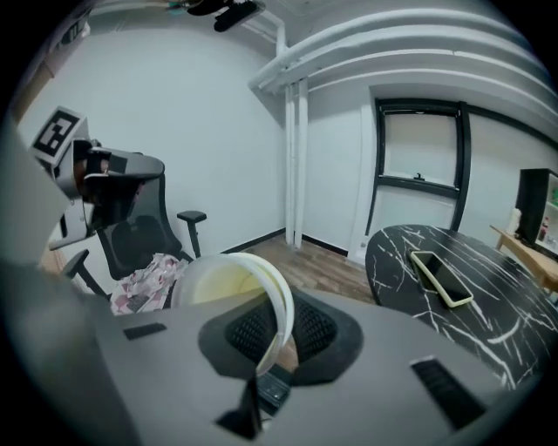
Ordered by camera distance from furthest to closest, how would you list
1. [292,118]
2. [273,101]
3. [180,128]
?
[273,101]
[292,118]
[180,128]

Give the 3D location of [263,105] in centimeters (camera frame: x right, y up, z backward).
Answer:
(-22.5, 138.8, -127.3)

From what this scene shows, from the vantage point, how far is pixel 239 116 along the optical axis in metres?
1.14

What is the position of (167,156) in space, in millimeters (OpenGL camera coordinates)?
(-961, 546, -831)

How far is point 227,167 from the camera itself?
122.9 cm

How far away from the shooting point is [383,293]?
183 mm

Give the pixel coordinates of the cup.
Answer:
(221, 281)

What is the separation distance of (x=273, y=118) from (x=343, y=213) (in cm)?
143.5

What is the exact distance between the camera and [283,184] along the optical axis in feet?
5.96

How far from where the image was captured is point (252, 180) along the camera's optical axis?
1.47 m

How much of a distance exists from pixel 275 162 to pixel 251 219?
80.6 centimetres

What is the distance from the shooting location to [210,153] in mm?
1077

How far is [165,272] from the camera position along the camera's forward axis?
0.51m

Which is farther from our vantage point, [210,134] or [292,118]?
[292,118]

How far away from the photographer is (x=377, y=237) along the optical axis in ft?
1.27

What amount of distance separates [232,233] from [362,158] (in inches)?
60.77

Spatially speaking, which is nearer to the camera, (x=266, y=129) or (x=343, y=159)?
(x=343, y=159)

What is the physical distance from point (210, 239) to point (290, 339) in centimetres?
116.8
